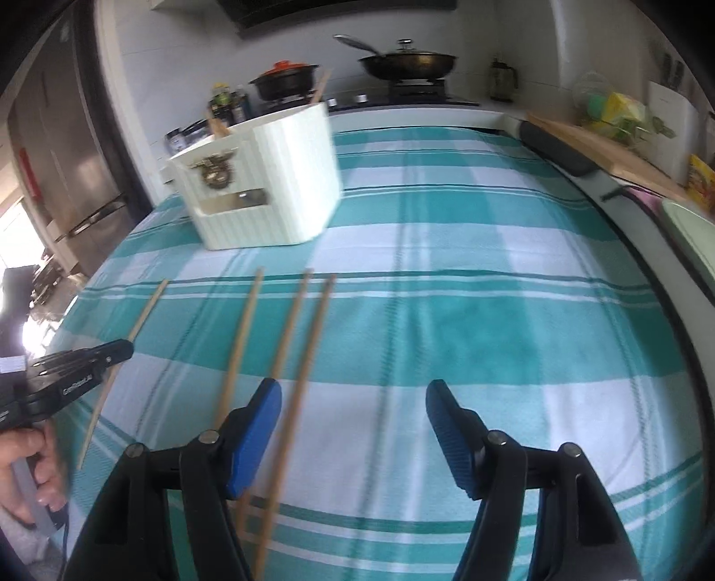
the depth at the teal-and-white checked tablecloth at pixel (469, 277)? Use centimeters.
about 20 centimeters
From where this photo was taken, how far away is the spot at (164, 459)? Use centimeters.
about 6 centimeters
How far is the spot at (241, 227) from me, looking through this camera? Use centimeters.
about 26 centimeters
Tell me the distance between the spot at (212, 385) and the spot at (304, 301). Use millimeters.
about 95 millimeters
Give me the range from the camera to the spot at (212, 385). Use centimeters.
about 17 centimeters
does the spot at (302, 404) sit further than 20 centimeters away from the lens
no
